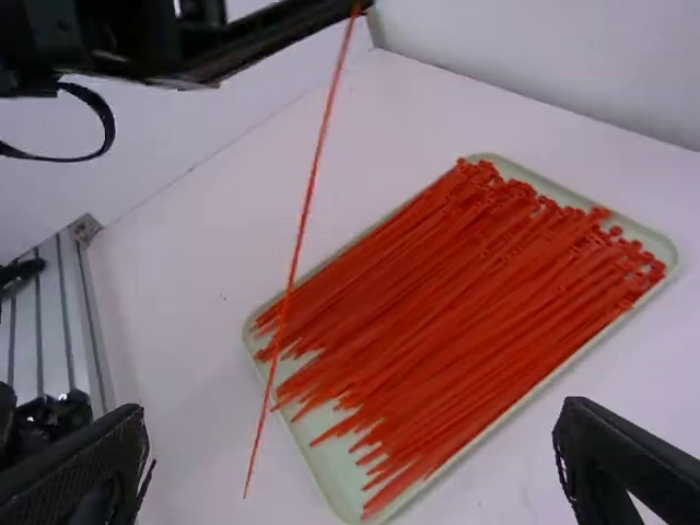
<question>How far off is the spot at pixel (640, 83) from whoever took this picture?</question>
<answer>Roughly 473 millimeters</answer>
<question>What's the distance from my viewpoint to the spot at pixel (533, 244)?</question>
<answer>Roughly 426 millimeters</answer>
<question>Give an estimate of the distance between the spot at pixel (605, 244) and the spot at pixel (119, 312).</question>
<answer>Roughly 596 millimeters</answer>
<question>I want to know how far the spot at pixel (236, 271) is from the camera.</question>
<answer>Roughly 562 millimeters</answer>
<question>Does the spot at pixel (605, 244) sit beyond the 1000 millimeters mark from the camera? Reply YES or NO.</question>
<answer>NO</answer>
